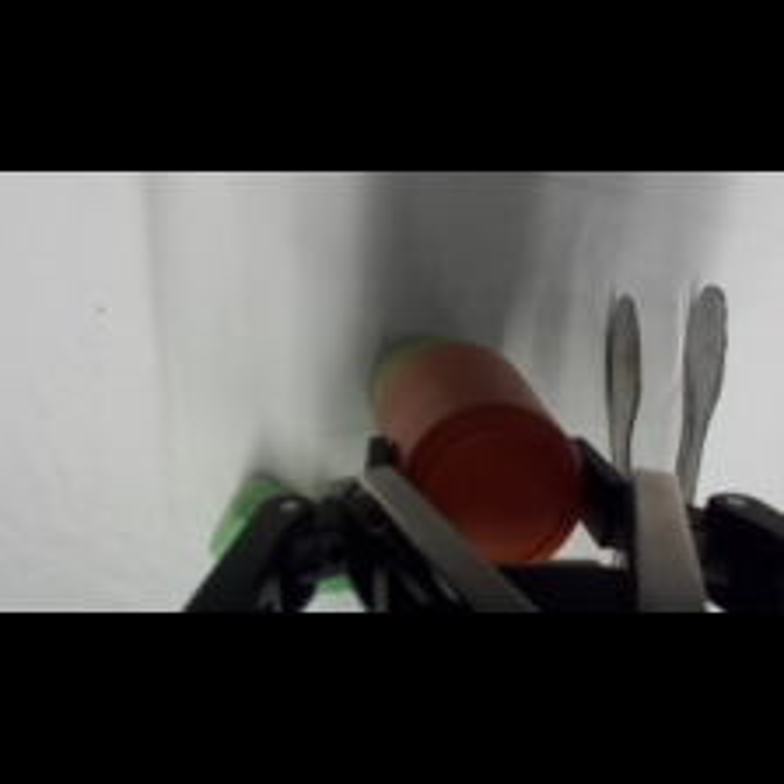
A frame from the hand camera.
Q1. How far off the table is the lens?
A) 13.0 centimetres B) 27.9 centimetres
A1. B

